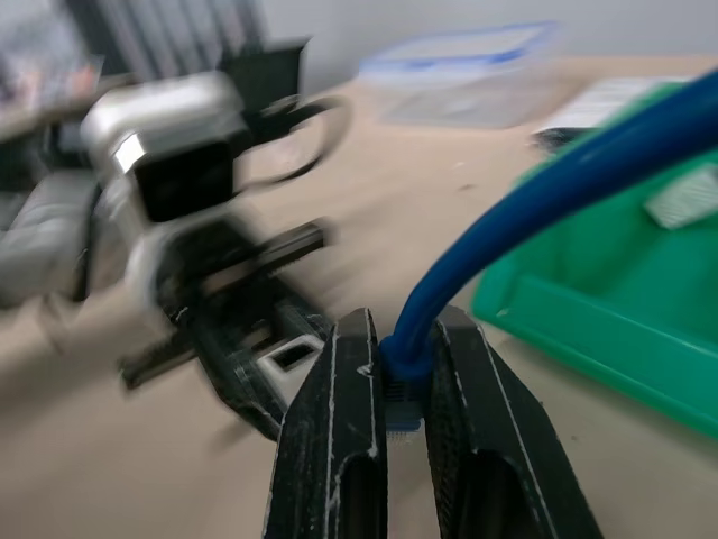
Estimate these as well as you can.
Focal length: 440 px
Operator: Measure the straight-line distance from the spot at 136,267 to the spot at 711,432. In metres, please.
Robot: 0.21 metres
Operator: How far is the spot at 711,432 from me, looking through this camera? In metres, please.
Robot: 0.13 metres
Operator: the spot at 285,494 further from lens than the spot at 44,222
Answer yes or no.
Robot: No
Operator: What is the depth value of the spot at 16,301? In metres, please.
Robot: 0.24 metres
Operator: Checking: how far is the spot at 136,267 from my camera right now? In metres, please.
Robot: 0.19 metres
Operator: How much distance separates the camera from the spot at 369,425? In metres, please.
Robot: 0.06 metres
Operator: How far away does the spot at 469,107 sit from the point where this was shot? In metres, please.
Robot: 0.43 metres
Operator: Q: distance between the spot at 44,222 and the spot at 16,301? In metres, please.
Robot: 0.05 metres
